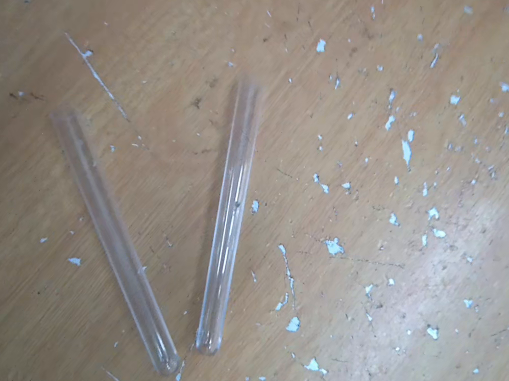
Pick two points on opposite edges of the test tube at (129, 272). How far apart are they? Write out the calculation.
Physical size ≈ 15.5 cm
Opposite edges: (60, 110), (172, 373)
Size in the image = √((172 - 60)² + (373 - 110)²) = 286 px
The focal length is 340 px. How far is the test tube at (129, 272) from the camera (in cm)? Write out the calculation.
Depth = focal length × physical size / size in the image = 340 × 15.5 / 286 = 18.4 cm
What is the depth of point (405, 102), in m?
0.219
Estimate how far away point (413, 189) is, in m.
0.216
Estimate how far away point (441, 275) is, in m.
0.215
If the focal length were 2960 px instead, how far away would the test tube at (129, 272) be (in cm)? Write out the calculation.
Depth = focal length × physical size / size in the image = 2960 × 15.5 / 286 = 160.4 cm
